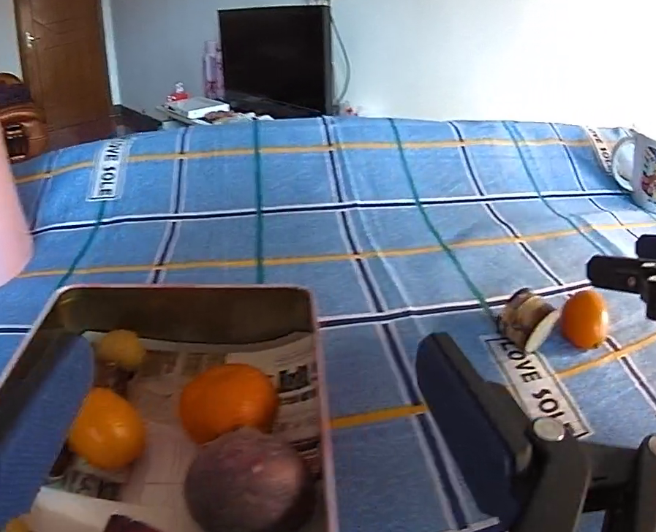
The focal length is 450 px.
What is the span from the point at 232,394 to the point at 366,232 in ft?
0.771

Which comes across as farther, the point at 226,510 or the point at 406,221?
the point at 406,221

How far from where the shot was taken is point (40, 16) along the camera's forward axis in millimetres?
2953

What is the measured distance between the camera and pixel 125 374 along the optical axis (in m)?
0.223

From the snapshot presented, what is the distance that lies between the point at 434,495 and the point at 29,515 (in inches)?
7.17

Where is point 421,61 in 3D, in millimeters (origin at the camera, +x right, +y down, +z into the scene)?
(351, -700, 1433)

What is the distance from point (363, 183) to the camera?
0.438 meters

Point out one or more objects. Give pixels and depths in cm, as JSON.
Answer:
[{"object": "dark round fruit", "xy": [250, 490], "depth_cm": 13.7}]

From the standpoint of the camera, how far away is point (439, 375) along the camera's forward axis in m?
0.103

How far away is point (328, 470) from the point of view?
0.481 feet

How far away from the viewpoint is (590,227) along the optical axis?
401mm

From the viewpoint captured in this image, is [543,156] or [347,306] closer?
[347,306]

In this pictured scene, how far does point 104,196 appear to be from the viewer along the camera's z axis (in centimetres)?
39.7

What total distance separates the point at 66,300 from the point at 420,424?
208 millimetres

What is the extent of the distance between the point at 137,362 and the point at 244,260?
0.135 metres

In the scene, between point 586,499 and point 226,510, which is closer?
point 586,499

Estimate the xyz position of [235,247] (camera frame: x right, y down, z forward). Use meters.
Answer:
(-0.075, -0.015, 0.361)

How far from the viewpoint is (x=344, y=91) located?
1745 millimetres
